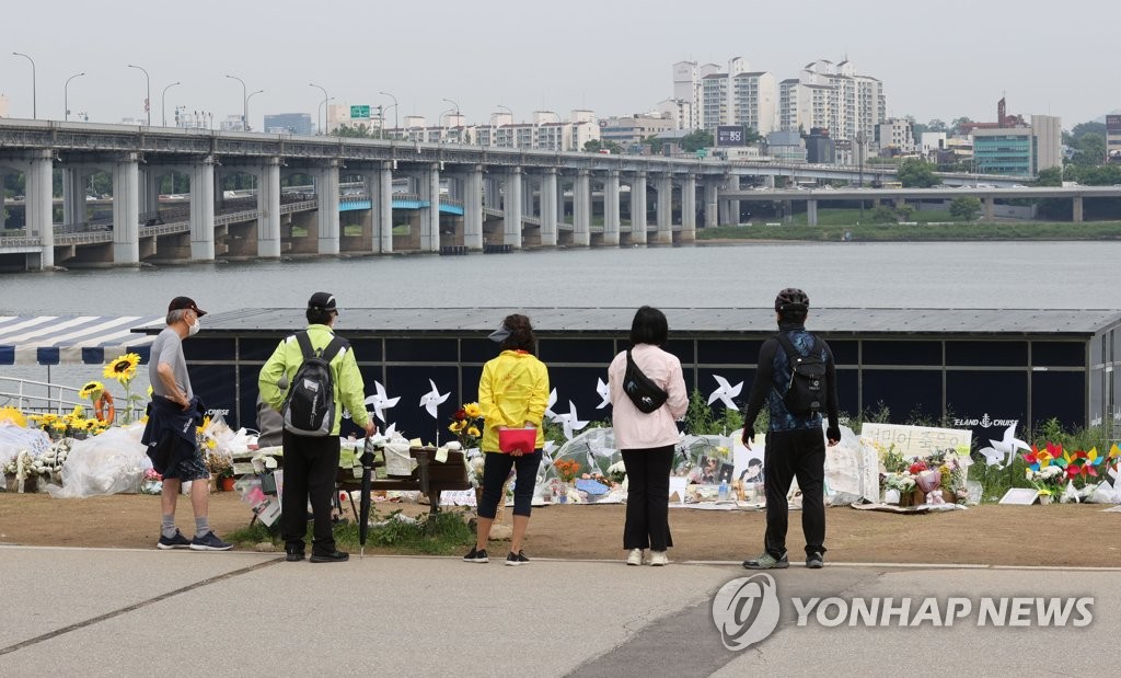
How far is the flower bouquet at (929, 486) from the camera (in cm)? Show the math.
Edge pixels: (927, 469), (932, 504)
Actual size ≈ 29.1 cm
Apparent size = √((932 - 927)² + (504 - 469)²) = 35 px
Focal length ≈ 1680 px
Depth = focal length · actual size / apparent size = 1680 · 29.1 / 35 = 1396.8 cm
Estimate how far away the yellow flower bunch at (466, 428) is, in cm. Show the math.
Edge pixels: (466, 403), (465, 449)
Actual size ≈ 36.3 cm
Apparent size = √((466 - 465)² + (449 - 403)²) = 46 px
Depth = focal length · actual size / apparent size = 1680 · 36.3 / 46 = 1325.7 cm
